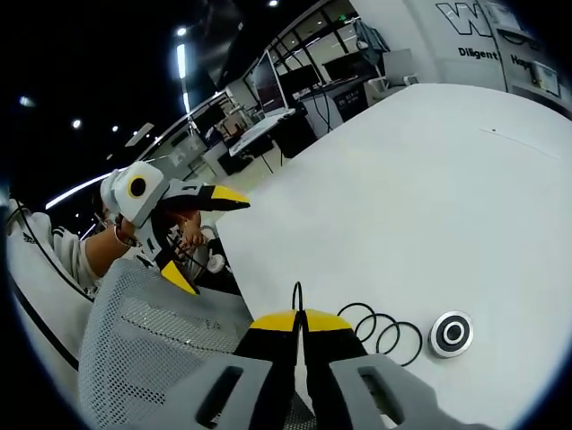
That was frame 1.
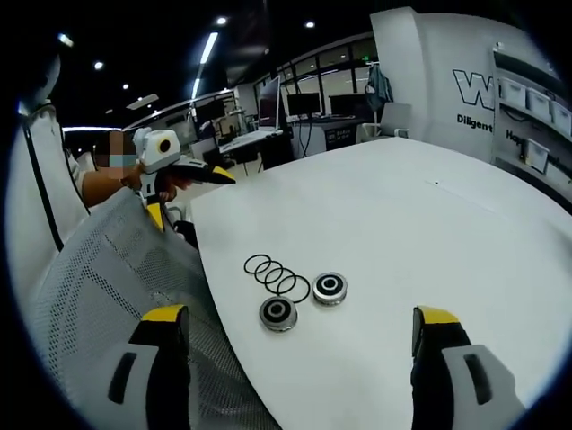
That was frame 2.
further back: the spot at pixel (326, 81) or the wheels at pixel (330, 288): The spot at pixel (326, 81)
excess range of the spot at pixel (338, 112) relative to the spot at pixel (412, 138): 1.3 m
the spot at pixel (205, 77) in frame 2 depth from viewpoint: 3.5 m
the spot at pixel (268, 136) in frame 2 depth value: 0.7 m
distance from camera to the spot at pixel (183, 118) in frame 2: 4.4 m
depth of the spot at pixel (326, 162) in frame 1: 0.4 m
